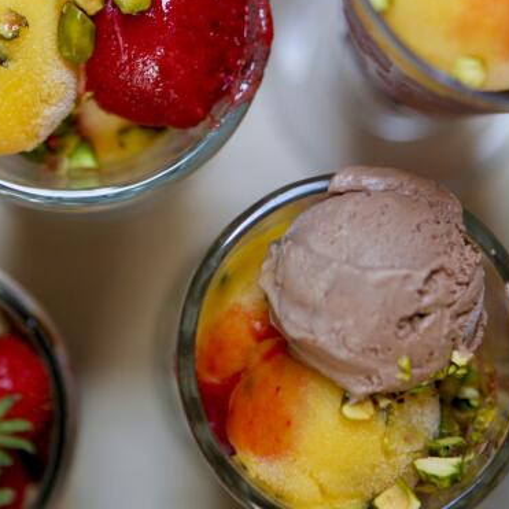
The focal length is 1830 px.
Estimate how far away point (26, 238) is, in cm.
51.2
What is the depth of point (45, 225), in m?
0.512
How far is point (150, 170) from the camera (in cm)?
43.4
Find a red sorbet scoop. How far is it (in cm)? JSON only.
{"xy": [172, 28], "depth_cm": 41.1}
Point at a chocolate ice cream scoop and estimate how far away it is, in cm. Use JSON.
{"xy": [376, 283], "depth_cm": 40.5}
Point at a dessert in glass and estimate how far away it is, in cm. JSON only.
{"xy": [72, 17], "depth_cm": 40.8}
